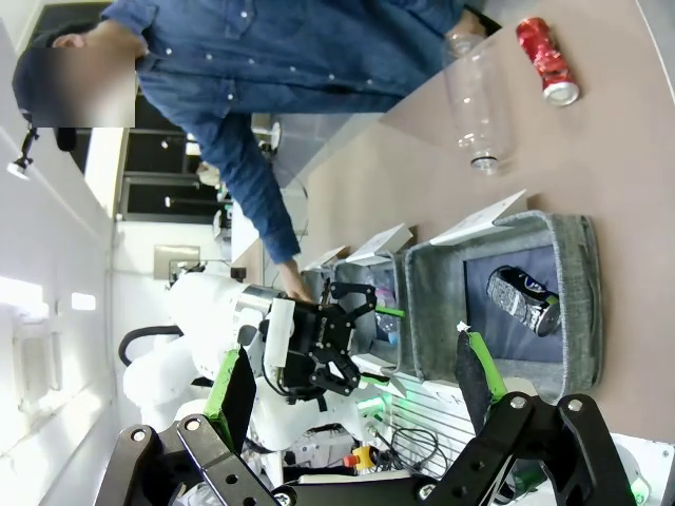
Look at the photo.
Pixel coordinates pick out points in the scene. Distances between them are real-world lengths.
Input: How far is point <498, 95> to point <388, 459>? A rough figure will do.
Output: 910 millimeters
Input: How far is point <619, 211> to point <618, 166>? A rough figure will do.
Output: 50 millimeters
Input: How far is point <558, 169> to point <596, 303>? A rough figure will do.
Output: 171 millimeters
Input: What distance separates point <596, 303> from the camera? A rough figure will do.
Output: 347 millimeters
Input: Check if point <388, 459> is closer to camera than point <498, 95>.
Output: no
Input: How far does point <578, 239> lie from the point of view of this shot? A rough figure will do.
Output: 351 millimeters
